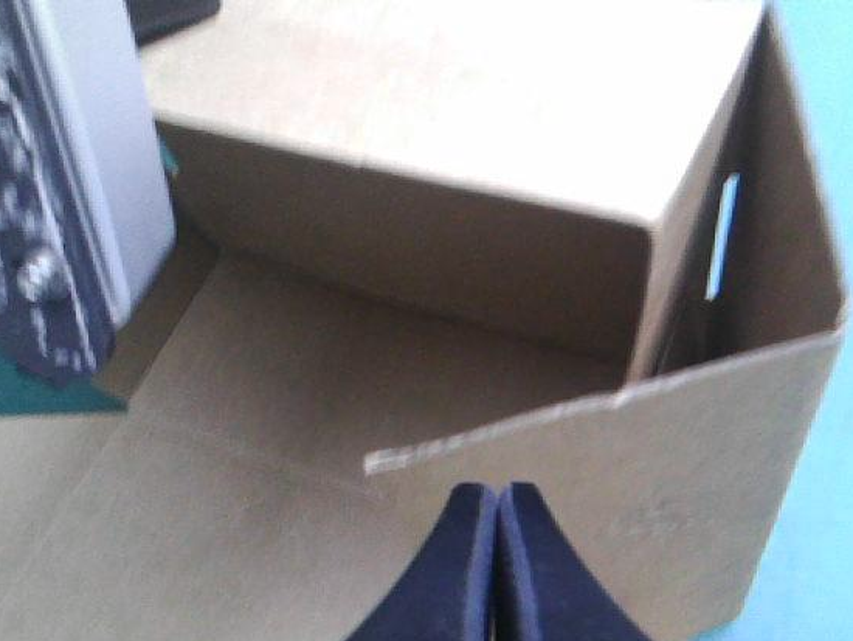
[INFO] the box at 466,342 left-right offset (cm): 1.3 to the left
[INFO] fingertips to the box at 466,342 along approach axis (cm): 25.7
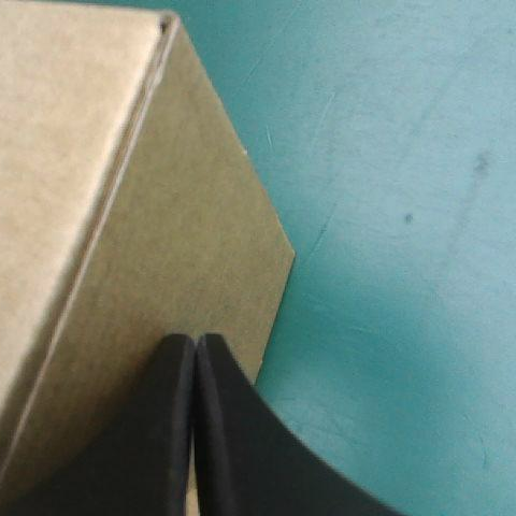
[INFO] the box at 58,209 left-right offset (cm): 2.2 to the left
